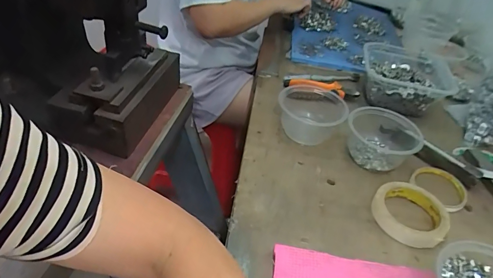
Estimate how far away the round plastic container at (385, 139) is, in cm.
57.1
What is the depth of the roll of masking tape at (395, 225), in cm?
48.3
